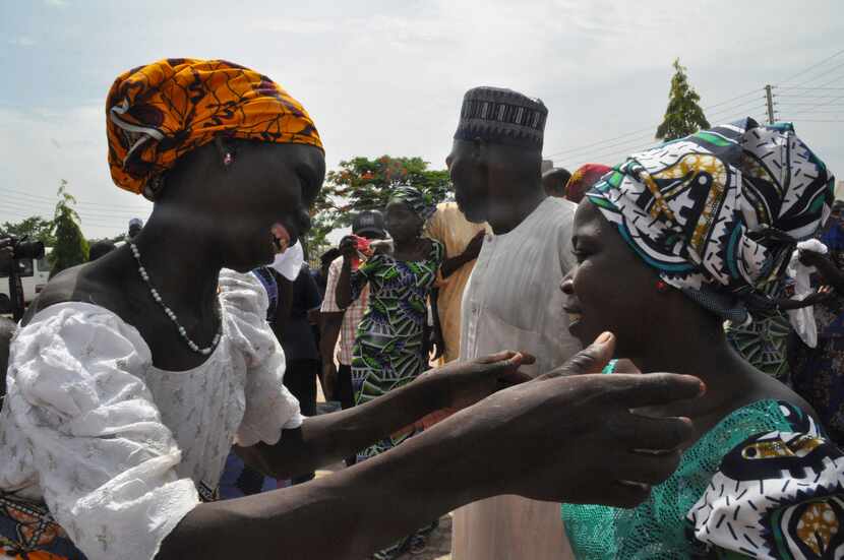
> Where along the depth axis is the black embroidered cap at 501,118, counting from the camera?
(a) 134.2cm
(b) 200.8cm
(b)
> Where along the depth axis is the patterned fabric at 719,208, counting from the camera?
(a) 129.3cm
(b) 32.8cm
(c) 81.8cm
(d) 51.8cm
(a)
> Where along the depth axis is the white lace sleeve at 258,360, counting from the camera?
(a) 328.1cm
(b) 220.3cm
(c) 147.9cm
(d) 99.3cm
(c)
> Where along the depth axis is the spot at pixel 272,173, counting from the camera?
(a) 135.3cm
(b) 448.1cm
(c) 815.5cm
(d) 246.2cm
(a)
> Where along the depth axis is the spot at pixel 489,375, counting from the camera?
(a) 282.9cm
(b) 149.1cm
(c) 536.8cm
(b)
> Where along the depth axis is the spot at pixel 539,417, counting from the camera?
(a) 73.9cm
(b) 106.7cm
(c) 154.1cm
(b)
